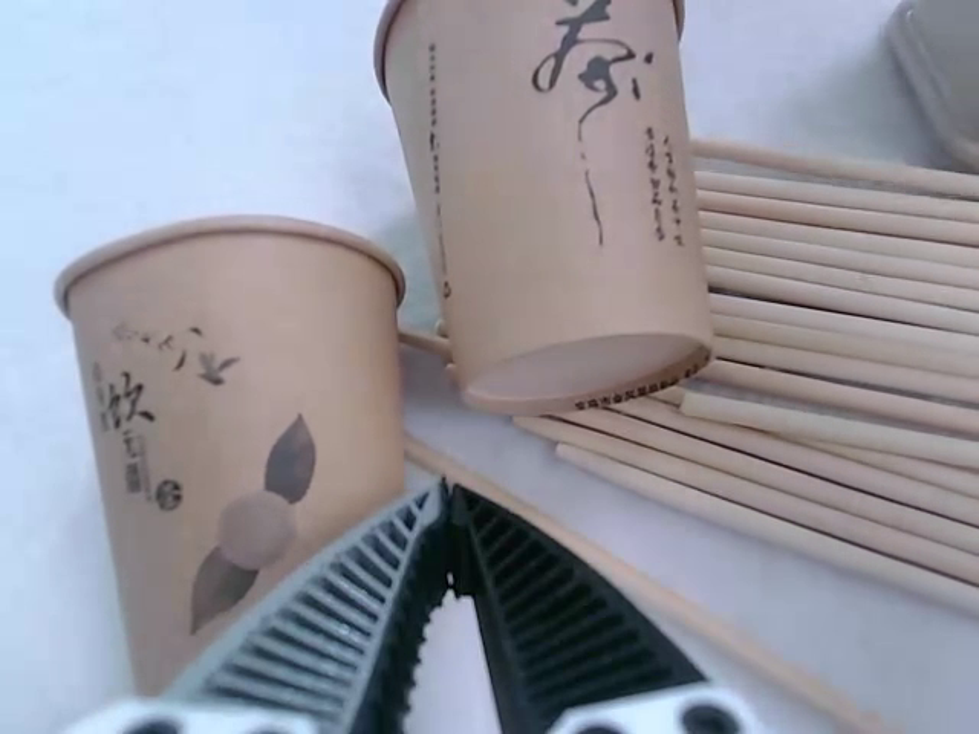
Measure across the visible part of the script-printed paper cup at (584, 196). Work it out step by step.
Real size ~ 5.2 cm
Endpoints: (420, 212), (692, 187)
Size in pixels = sqrt((692 - 420)**2 + (212 - 187)**2) = 273 px
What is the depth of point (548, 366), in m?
0.128
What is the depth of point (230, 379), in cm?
12.7
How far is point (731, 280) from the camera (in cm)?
16.7
